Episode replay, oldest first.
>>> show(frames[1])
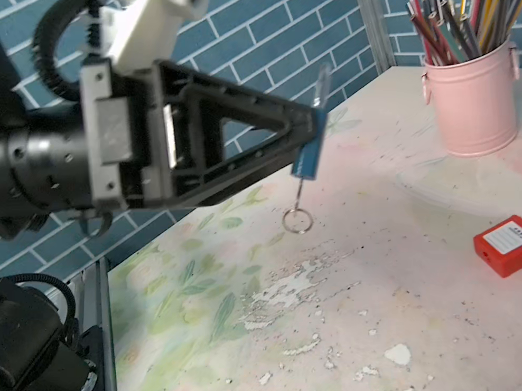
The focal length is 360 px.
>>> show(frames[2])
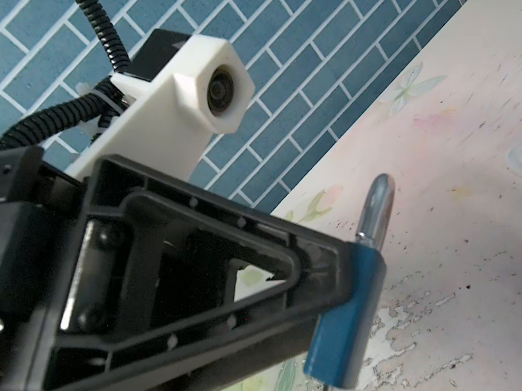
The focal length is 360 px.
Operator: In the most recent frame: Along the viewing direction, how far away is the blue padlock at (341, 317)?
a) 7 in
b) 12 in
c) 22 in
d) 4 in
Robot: d
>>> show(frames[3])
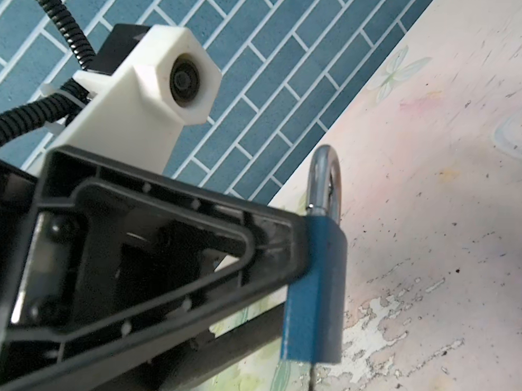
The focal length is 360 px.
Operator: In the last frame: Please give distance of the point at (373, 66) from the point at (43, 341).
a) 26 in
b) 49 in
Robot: a
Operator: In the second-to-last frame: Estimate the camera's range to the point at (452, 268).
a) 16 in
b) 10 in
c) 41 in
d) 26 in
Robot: b
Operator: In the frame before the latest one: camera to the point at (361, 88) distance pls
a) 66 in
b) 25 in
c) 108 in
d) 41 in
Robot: b
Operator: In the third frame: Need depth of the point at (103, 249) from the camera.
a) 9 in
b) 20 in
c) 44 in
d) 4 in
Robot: d
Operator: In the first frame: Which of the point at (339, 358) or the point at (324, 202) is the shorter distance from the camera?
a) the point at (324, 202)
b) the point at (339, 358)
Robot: b
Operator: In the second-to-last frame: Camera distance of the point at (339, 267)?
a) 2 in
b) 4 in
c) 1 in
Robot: b
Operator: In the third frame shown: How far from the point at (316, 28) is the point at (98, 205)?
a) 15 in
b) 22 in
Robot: b
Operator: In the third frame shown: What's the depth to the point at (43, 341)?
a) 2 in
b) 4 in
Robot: b
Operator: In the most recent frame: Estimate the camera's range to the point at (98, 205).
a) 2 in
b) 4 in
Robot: b
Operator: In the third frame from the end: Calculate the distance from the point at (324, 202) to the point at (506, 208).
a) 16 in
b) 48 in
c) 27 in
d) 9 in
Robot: d
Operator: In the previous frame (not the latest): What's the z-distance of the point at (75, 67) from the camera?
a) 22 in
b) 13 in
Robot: a
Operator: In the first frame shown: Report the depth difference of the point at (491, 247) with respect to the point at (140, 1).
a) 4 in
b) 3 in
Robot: a
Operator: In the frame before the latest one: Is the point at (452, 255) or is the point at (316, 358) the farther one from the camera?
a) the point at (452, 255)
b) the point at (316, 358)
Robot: a
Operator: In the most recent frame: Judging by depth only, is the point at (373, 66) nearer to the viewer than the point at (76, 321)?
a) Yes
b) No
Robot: b
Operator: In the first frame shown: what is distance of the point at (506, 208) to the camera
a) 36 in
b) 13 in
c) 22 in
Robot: b
